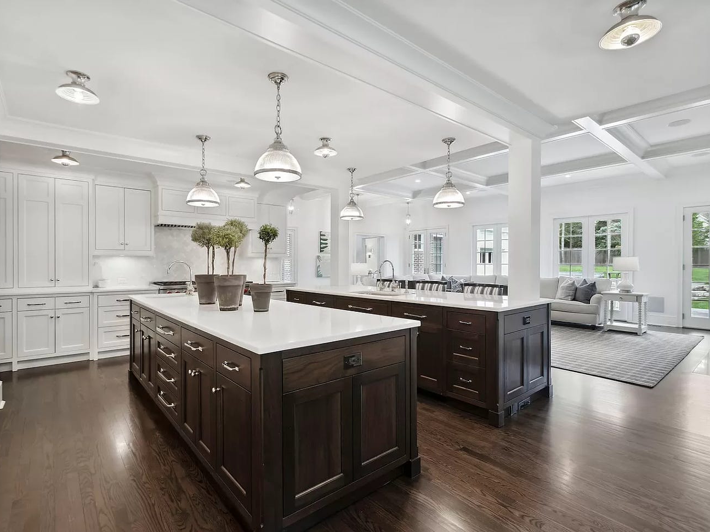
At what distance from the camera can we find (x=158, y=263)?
232 inches

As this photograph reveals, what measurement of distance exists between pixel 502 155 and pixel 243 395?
5477mm

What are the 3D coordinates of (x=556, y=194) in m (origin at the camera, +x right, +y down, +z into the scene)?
(4.26, -1.52, 8.34)

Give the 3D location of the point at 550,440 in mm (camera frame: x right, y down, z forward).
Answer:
(1355, 1212, 2722)

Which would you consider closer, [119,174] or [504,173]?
[119,174]

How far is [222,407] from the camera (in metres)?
1.89

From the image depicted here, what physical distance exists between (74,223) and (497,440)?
216 inches

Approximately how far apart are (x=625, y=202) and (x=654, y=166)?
4.45 feet

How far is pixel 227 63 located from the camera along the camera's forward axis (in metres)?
2.58

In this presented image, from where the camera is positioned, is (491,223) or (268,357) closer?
(268,357)

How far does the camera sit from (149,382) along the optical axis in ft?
10.6

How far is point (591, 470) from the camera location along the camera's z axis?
7.57 ft

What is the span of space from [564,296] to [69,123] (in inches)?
309

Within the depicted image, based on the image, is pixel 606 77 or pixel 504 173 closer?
pixel 606 77

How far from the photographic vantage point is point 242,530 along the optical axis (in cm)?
174

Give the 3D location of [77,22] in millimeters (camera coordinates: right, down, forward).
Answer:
(-1575, -1380, 2111)

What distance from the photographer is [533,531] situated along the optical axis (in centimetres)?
177

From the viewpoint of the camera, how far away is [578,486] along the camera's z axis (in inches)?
84.1

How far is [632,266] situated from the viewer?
6682 millimetres

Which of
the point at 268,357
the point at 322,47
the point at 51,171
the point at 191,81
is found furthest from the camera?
the point at 51,171

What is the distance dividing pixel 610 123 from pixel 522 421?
3.04 metres

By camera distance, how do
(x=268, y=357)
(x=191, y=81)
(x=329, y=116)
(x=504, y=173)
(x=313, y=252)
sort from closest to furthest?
1. (x=268, y=357)
2. (x=191, y=81)
3. (x=329, y=116)
4. (x=504, y=173)
5. (x=313, y=252)

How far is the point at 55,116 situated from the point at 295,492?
384 cm
